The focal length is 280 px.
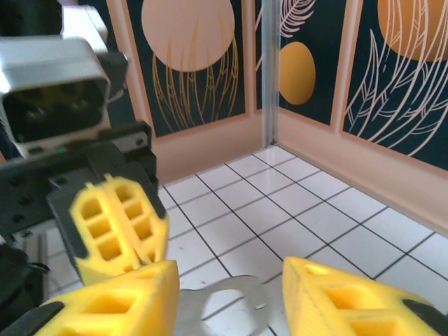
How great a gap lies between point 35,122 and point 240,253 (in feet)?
1.572

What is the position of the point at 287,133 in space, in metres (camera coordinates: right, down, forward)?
(0.217, -0.127, 0.934)

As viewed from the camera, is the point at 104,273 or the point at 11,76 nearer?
the point at 11,76

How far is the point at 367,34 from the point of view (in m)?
0.594

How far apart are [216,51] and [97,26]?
69.7cm

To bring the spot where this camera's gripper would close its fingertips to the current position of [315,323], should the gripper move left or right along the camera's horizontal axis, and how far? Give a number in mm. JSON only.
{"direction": "right", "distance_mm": 18}

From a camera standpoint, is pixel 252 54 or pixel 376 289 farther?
pixel 252 54

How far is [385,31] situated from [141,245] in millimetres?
649

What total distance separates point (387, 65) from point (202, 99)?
47.4cm

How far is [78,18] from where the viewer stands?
5.26 inches

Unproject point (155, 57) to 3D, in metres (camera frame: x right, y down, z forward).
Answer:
(-0.173, -0.290, 0.701)

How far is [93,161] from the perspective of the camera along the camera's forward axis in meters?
0.157

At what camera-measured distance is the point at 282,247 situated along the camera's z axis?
1.825 feet

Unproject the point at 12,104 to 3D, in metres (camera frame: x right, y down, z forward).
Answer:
(-0.085, -0.027, 0.110)

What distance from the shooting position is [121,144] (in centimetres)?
18.5

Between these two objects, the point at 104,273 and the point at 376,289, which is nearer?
the point at 376,289

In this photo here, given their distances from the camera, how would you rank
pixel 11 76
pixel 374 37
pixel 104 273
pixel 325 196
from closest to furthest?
pixel 11 76 → pixel 104 273 → pixel 374 37 → pixel 325 196

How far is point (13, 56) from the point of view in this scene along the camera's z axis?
104 mm

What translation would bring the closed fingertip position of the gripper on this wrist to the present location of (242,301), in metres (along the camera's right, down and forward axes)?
(0.029, 0.185, 0.369)

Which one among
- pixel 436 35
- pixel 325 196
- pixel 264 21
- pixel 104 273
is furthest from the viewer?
pixel 264 21

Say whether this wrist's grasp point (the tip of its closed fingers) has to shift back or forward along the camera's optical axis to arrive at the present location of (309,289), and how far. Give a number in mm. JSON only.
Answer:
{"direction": "back", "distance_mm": 25}

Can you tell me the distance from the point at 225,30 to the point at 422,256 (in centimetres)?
70.7

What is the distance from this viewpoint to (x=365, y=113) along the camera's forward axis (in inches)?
26.05

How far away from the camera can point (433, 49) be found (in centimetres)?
50.1

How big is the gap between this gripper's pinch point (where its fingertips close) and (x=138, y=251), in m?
0.066

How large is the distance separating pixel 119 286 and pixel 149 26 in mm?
721

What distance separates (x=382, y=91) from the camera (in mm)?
606
